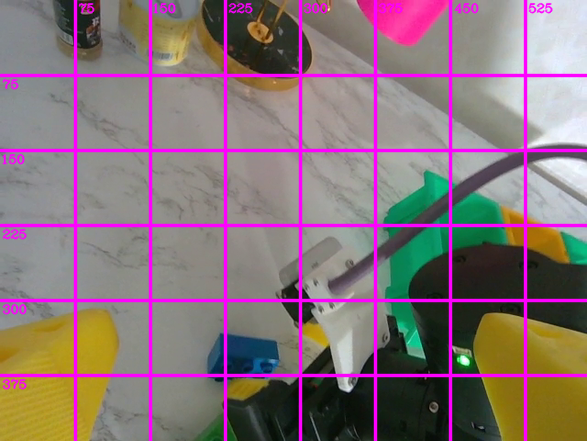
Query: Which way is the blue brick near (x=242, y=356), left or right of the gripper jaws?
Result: left
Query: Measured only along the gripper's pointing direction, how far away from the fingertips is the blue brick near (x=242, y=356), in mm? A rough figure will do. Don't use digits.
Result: one hundred sixteen millimetres
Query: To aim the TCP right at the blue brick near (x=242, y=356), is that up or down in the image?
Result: down
